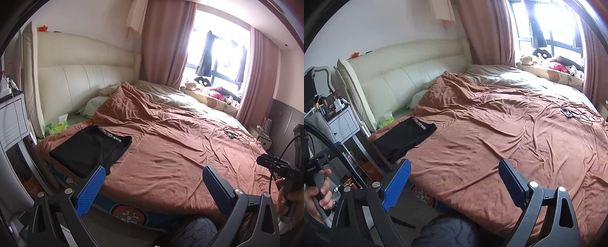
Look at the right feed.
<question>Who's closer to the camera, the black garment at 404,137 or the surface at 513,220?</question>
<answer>Going with the surface at 513,220.</answer>
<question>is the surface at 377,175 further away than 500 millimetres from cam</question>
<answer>yes</answer>
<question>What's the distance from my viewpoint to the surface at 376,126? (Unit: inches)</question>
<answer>About 35.8 inches.</answer>
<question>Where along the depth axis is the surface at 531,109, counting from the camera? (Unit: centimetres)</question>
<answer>Depth: 63.4 centimetres.</answer>
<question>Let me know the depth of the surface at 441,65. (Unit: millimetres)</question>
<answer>It's roughly 1556 millimetres from the lens.</answer>
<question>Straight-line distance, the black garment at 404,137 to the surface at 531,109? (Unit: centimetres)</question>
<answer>That's roughly 76.8 centimetres.</answer>
